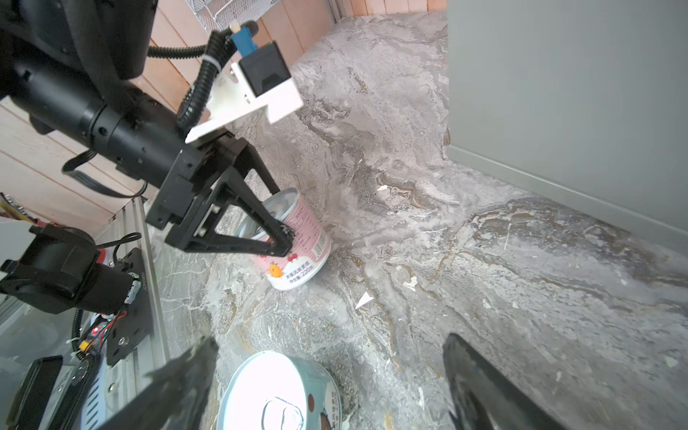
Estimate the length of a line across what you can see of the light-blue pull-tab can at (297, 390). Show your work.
Physical size ≈ 9.1 cm
Endpoints: (225, 390), (339, 390)
Size in pixels = 339 - 225 = 114 px
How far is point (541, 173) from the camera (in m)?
0.207
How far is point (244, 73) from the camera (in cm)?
16.7
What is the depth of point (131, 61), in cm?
15.2
